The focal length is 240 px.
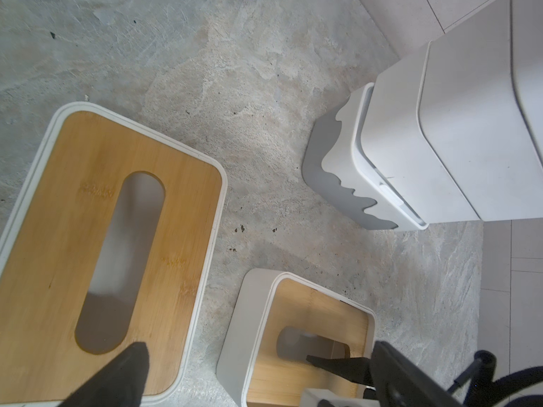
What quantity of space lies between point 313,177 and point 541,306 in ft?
2.505

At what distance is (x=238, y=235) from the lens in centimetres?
27.0

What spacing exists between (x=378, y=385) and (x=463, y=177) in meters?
0.235

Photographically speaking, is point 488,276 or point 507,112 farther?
point 488,276

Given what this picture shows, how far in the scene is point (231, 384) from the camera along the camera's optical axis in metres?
0.216

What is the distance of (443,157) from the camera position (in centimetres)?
23.3

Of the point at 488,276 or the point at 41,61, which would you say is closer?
the point at 41,61

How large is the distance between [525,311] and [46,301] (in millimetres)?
977

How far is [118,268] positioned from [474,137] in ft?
0.949

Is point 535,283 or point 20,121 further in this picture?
point 535,283

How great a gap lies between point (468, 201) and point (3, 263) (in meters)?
0.396

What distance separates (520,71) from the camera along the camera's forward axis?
6.79 inches

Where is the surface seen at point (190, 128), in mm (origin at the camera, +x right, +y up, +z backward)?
(-88, 74, -253)

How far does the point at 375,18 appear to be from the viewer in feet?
1.618

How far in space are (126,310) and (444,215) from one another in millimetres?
353

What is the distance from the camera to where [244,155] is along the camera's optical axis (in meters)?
0.287

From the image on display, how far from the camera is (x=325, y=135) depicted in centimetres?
31.4

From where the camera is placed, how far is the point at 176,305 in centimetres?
16.9

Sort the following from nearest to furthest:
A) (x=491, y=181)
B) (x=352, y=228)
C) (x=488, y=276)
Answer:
(x=491, y=181)
(x=352, y=228)
(x=488, y=276)

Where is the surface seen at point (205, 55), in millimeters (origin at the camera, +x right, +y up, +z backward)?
(-76, 157, -275)

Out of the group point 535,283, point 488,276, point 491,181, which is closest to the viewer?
point 491,181

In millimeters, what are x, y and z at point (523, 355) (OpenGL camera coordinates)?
(637, -361, -610)

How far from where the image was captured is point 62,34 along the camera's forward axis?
0.200m
